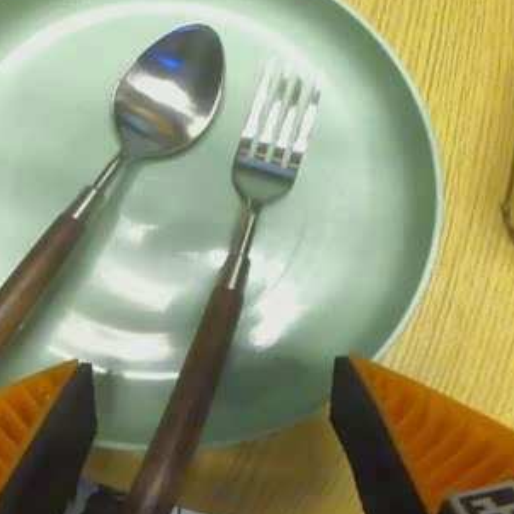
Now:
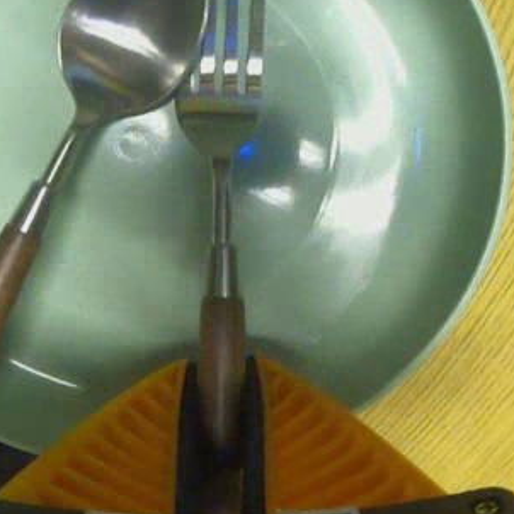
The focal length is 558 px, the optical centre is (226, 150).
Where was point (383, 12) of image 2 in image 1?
[299, 59]
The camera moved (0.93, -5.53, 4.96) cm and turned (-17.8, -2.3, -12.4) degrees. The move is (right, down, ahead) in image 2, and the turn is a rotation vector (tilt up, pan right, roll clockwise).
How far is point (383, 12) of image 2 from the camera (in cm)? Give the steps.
In image 1: (299, 59)
Lens distortion: too large to triangulate
Depth by eye ~ 15.2 cm
